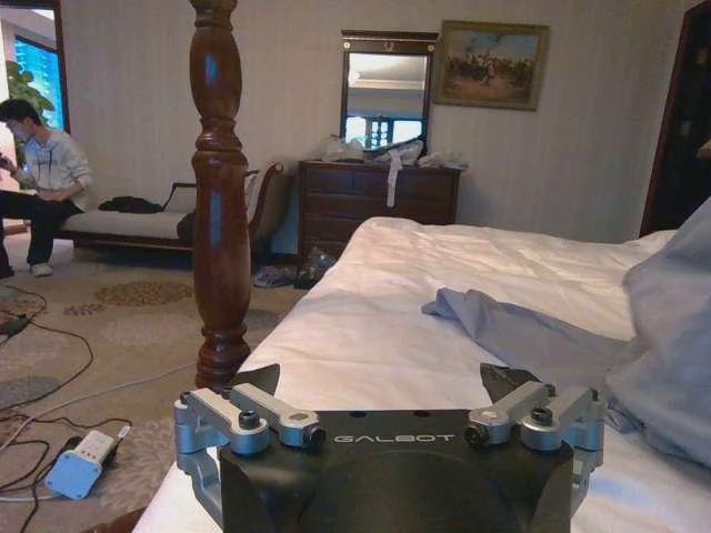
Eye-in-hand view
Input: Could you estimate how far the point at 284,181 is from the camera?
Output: 324.7 cm
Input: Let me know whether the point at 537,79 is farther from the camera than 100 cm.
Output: yep
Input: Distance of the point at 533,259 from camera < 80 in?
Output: yep
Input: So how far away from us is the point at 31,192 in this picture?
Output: 314.6 cm
